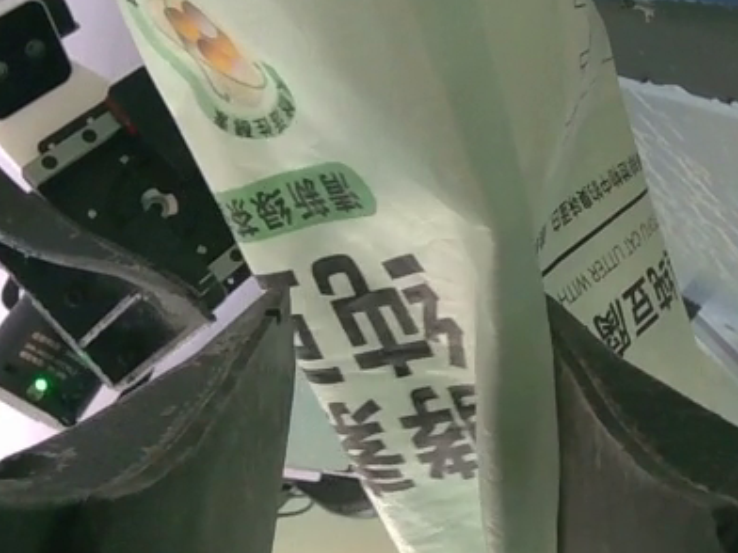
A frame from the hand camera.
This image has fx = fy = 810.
**Measure how far point (266, 448) and point (450, 106) are from each other. (in cm) A rough figure will do.**
About 6 cm.

**Of the two, point (417, 254) and point (556, 367), which is closest to the camera?**
Point (556, 367).

**What's the distance from my viewpoint to point (450, 106), in cm? A rough figure will do.**
About 12 cm.

**In this picture, how far from the camera is point (266, 448), in cm? A rough figure will do.**
About 12 cm.

**Compute the depth of point (721, 230) in camera coordinates. (in cm) A rough figure will do.**
About 45 cm.

**How much distance lies between point (556, 367) and point (213, 437), point to point, in cm? A rough figure will do.**
About 5 cm.

**Distance between point (721, 230) and point (693, 153) please
(in cm) A rough figure will do.**
About 11 cm.

